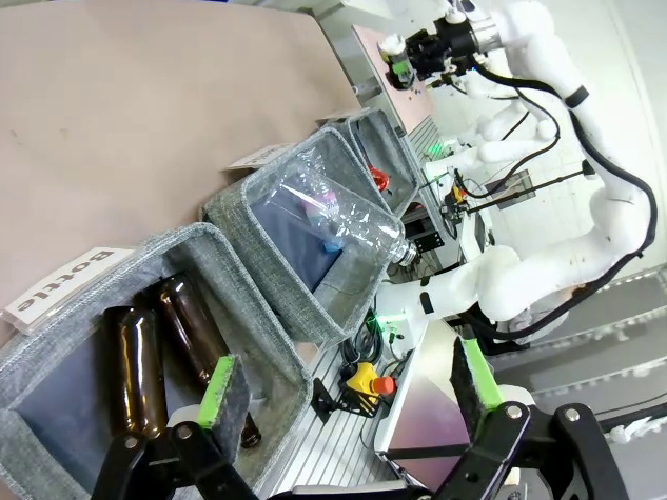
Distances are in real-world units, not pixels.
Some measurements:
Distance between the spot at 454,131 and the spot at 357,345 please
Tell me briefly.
Somewhere around 96.4 inches.
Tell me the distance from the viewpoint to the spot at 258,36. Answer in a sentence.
It's 26.4 inches away.
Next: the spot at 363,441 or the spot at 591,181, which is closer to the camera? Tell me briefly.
The spot at 363,441.
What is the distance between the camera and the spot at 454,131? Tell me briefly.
Roughly 111.4 inches from the viewpoint.
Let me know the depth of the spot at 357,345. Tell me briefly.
Depth: 34.6 inches.
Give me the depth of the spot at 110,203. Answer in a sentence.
The spot at 110,203 sits about 13.5 inches away.
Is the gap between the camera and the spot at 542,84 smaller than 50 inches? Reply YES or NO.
YES
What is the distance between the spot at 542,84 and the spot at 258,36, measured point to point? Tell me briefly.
Around 21.9 inches, point to point.
